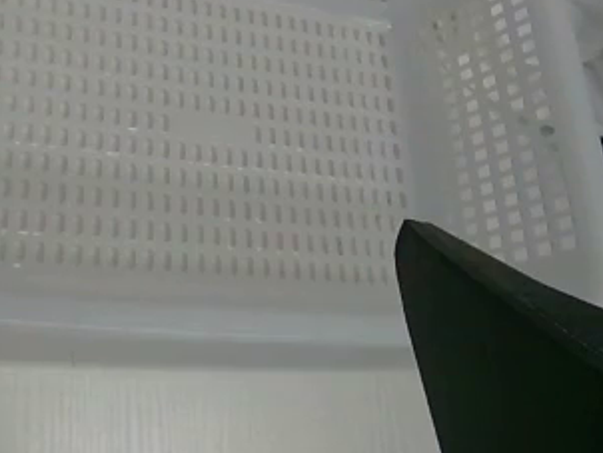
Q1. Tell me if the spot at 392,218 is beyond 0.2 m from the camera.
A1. yes

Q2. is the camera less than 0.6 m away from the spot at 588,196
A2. yes

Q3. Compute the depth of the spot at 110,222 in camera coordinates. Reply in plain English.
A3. Close to 0.397 m.

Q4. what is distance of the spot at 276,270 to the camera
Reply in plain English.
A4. Roughly 0.435 m from the viewpoint.

